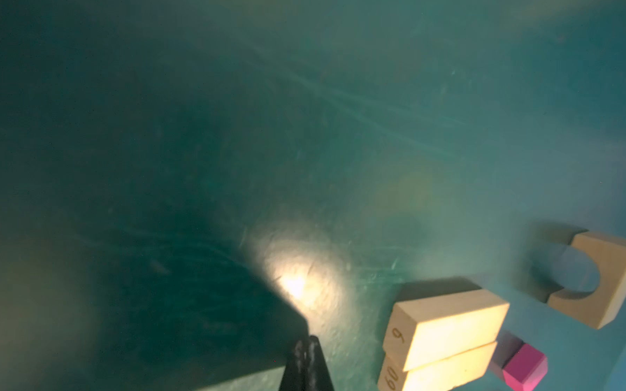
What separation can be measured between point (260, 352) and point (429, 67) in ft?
0.36

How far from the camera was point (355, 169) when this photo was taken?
8.1cm

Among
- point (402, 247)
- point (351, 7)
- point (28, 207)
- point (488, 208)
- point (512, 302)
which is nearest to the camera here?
point (28, 207)

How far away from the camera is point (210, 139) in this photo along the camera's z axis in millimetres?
59

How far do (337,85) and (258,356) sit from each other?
88 mm

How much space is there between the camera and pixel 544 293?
182 mm

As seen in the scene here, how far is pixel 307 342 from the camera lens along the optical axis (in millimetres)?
85

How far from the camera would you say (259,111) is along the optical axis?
63 mm

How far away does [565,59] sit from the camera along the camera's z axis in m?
0.12

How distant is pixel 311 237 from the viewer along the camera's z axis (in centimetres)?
7.9

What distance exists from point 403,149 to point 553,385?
376 millimetres

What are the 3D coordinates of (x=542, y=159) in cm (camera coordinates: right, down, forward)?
(12.1, -1.7, 13.1)

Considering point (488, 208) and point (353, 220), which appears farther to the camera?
point (488, 208)

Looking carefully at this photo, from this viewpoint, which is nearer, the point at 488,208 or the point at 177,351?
the point at 177,351

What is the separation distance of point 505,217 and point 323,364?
0.395ft

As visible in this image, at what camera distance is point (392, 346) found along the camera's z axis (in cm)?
10.7

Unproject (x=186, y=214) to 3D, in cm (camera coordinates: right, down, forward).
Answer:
(-3.3, 0.5, 6.0)

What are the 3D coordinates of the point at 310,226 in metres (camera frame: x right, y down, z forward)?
(-0.001, 0.010, 0.077)

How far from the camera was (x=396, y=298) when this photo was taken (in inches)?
4.17

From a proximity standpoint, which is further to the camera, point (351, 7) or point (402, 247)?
point (402, 247)

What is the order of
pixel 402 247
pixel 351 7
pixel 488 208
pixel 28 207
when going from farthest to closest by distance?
pixel 488 208 → pixel 402 247 → pixel 351 7 → pixel 28 207

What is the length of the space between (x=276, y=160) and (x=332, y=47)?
0.03 meters

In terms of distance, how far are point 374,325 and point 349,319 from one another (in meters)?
0.02
